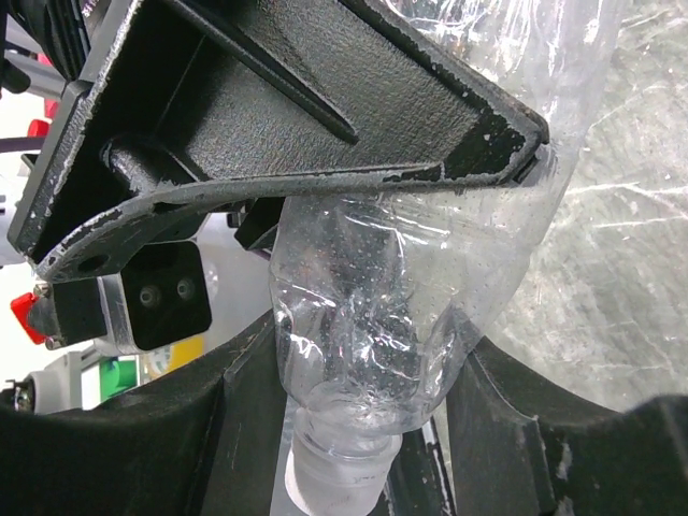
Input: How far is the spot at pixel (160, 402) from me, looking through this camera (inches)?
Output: 2.9 inches, roughly.
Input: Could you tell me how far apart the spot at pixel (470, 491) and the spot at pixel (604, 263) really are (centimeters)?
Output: I get 30.1 centimeters.
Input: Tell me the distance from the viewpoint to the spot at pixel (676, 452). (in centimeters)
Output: Somewhere near 2.9 centimeters.
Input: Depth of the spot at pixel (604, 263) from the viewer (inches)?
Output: It's about 13.1 inches away.
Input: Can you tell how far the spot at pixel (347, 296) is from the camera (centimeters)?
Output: About 10.9 centimeters from the camera.
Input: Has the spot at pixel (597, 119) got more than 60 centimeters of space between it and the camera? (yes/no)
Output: No
